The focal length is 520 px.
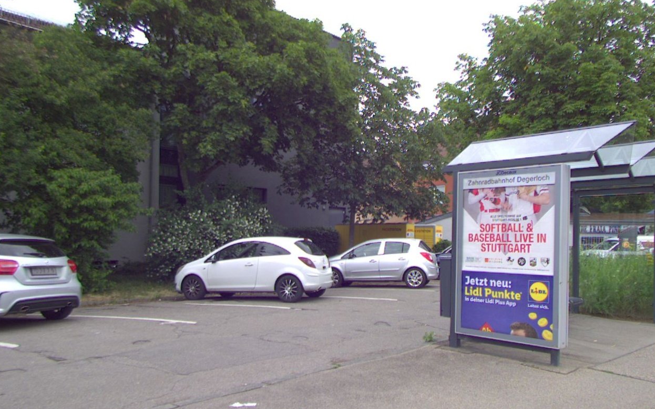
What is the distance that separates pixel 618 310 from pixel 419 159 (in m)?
10.9

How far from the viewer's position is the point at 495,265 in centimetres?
641

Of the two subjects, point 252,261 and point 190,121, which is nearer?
point 252,261

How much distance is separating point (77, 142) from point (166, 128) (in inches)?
111

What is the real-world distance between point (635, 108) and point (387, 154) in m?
16.6

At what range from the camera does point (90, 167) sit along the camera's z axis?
12.6 m

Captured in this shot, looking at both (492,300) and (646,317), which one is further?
(646,317)

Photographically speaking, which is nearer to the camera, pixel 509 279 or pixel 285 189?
pixel 509 279

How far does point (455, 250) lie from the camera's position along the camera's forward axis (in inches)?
269

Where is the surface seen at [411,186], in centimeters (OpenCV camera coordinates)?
(337, -70, 2103)

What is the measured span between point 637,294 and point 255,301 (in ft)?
24.8

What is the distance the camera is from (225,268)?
12.0 m

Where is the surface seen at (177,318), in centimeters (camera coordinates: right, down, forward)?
(-252, 186, 868)

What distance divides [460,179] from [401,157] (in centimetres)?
1179

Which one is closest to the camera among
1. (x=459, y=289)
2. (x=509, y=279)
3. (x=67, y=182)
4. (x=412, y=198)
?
(x=509, y=279)

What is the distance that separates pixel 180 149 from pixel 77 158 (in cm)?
544

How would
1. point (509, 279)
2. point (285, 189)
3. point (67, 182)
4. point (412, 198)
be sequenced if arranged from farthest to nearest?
point (285, 189) > point (412, 198) > point (67, 182) > point (509, 279)

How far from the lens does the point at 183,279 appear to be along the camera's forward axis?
12514mm

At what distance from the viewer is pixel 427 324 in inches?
363

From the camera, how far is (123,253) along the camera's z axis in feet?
62.3

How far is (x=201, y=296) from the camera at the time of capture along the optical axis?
481 inches

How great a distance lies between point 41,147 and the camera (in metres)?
10.8

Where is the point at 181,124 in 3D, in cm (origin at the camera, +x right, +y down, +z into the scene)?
(-391, -206, 1406)
